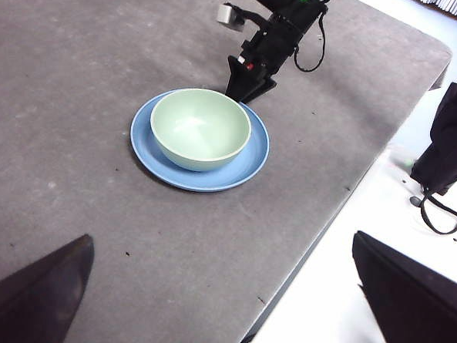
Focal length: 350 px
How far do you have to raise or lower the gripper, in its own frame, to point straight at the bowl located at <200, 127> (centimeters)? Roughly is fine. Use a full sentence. The up/down move of the end effector in its own frame that lines it up with the bowl located at <200, 127> is 7 cm down.
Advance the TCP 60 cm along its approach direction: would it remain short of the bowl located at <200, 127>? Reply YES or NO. NO
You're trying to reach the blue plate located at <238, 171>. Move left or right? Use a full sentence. Relative to the gripper, the blue plate located at <238, 171> is on the right.
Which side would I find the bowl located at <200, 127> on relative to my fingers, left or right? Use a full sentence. In the photo, the bowl located at <200, 127> is found to the left of the gripper.
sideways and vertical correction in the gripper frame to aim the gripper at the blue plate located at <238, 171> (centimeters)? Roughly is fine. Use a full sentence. The sideways and vertical offset from the gripper's axis to the blue plate located at <238, 171> is 2 cm right and 12 cm down.
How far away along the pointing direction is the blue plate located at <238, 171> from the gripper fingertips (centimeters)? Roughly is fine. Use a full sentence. In the pointing direction, the distance still to close between the jaws and the blue plate located at <238, 171> is 35 cm.
